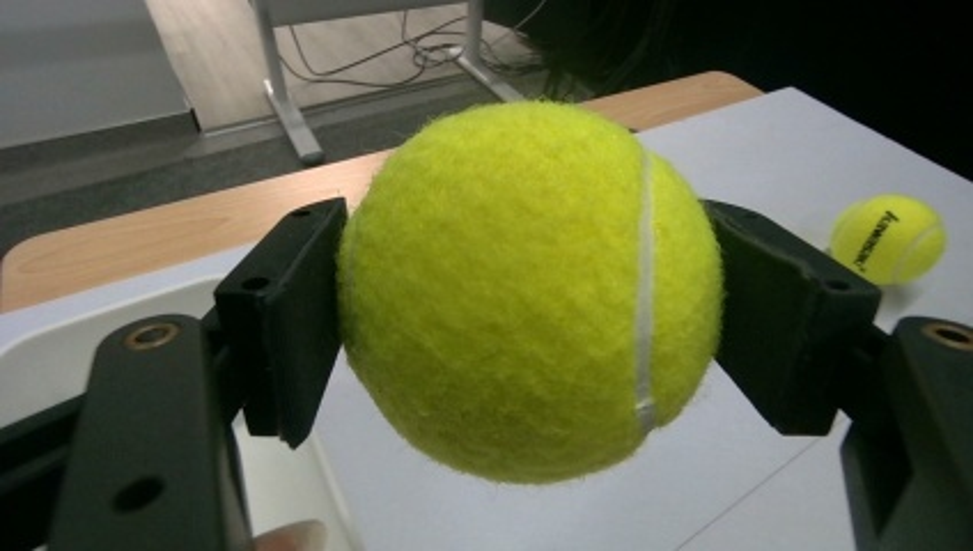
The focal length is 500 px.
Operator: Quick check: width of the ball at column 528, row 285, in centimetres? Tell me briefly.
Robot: 6.6 centimetres, roughly.
